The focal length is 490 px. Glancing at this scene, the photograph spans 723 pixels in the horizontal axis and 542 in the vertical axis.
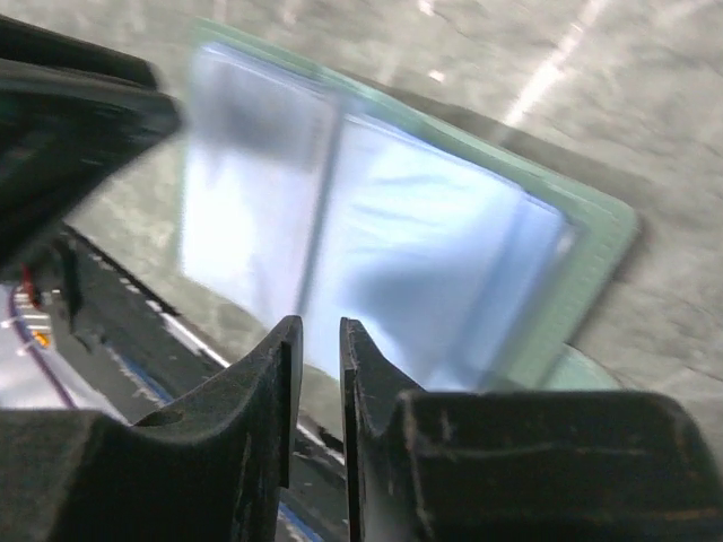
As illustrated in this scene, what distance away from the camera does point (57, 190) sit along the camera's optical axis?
0.139m

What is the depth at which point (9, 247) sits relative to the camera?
132 mm

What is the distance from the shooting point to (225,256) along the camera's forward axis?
196 mm

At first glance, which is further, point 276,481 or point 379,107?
point 379,107

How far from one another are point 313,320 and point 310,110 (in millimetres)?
73

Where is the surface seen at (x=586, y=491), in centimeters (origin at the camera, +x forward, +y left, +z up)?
(3.1, -1.4, -1.4)

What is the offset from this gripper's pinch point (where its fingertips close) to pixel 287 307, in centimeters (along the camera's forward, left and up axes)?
(3.4, 1.5, 0.4)

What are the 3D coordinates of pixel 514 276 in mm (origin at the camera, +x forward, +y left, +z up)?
(126, -39, -1)

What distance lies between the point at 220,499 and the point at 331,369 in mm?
126

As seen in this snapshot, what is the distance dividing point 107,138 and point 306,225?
65 mm

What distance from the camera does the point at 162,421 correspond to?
0.066 metres

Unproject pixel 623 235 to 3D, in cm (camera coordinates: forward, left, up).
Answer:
(11.3, -5.9, 0.8)

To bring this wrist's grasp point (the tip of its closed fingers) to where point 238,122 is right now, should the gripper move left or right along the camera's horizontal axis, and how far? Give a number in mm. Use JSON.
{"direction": "left", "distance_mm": 30}

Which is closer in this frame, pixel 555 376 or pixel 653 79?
pixel 653 79

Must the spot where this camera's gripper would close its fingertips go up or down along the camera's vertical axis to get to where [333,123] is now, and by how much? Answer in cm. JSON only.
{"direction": "up", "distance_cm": 6.2}

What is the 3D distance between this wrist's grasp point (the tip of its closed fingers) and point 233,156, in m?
0.073

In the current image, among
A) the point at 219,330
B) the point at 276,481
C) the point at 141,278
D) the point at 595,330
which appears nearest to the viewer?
the point at 276,481

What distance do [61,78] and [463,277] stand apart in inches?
4.60

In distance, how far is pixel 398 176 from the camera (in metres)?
0.137

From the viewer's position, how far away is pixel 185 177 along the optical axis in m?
0.216

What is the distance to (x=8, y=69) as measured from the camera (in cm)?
11.1

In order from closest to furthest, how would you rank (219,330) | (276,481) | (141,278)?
1. (276,481)
2. (219,330)
3. (141,278)

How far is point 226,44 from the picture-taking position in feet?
0.575

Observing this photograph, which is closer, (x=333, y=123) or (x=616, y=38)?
(x=616, y=38)

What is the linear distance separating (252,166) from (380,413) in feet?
0.394

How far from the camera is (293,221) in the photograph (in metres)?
0.167

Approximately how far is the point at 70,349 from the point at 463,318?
0.337 meters
